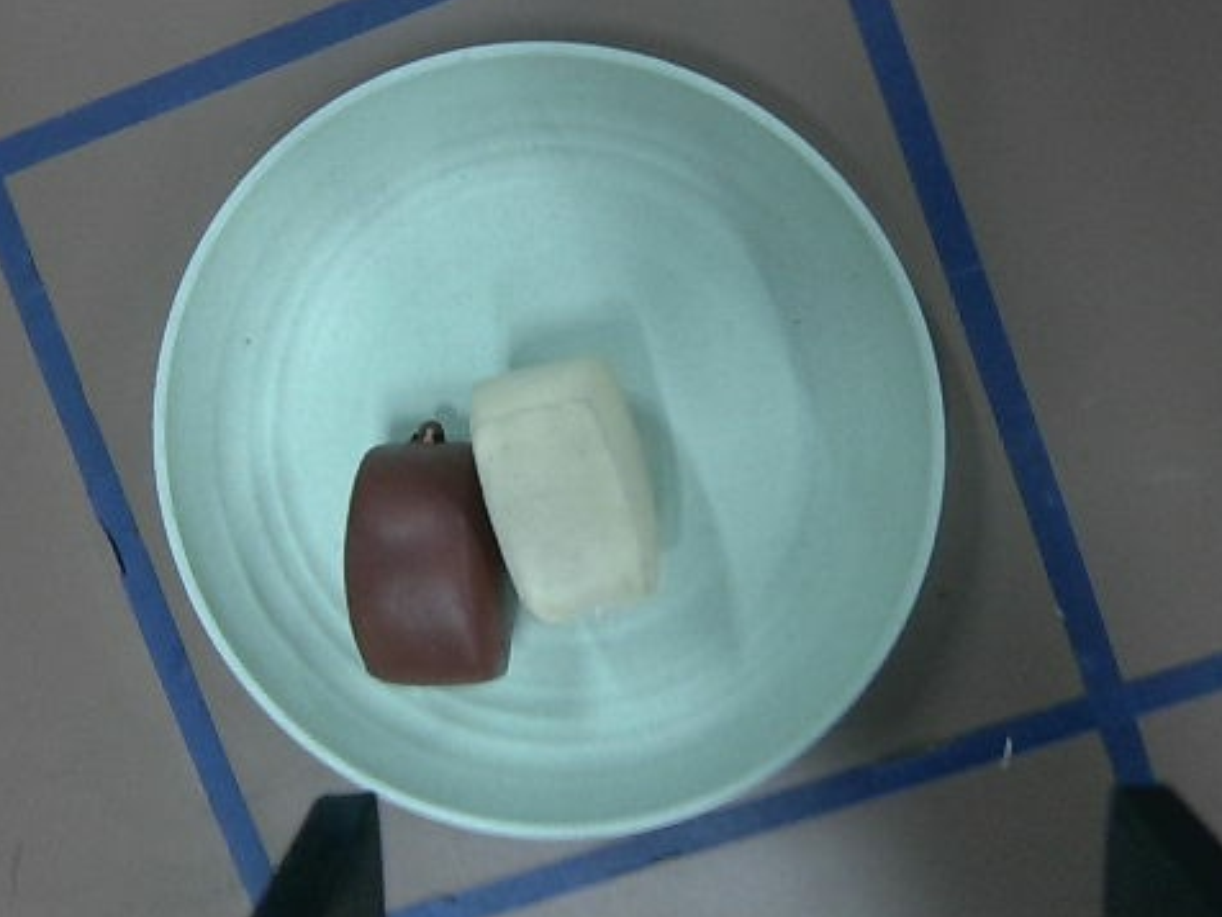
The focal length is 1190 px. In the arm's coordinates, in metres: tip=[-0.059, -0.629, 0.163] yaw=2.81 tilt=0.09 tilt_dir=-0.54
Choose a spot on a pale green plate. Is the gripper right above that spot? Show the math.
Pale green plate: pixel (491, 209)
Where the gripper would land: (745, 555)
Gap right in the picture ≈ -0.066 m
Gap up in the picture ≈ 0.093 m
Picture right, in the arm's axes = (cos(yaw), sin(yaw)) = (cos(2.81), sin(2.81)) = (-0.946, 0.326)
Picture up, in the arm's axes = (-sin(yaw), cos(yaw)) = (-0.326, -0.946)
Move = gap right × picture right + gap up × picture up = -0.066 × (-0.946, 0.326) + 0.093 × (-0.326, -0.946) = (0.032, -0.109) m
Target = tip + move = (-0.059, -0.629) + (0.032, -0.109) = (-0.027, -0.738) m
Length of the move = √(0.032² + (-0.109)²) = 0.114 m
Lined up (within 0.02 m)? 0.114 ≥ 0.02, so no
